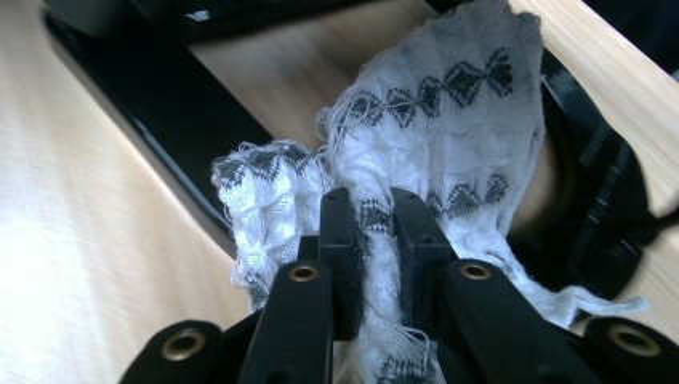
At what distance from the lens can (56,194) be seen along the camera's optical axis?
0.109 metres

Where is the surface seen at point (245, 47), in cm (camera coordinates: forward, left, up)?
(17.3, 4.6, 7.2)

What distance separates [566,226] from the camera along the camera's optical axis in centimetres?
16.9

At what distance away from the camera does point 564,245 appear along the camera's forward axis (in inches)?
6.33

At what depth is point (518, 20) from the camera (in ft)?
0.381

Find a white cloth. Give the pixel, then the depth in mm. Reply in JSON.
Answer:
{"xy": [447, 120], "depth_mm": 116}

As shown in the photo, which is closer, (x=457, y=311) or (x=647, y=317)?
(x=457, y=311)

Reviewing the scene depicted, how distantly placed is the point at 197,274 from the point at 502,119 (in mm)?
112

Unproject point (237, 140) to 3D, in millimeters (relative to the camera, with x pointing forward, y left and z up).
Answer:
(124, 36, 18)

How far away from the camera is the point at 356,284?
3.11 inches

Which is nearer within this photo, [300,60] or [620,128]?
[300,60]

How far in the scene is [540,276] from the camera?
0.140 m

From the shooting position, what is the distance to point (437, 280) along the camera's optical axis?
0.246 ft

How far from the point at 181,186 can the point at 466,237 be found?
0.097 meters

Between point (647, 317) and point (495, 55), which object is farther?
point (647, 317)

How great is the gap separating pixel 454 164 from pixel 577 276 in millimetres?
84

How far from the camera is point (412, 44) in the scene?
0.119m

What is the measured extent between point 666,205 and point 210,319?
0.877 ft
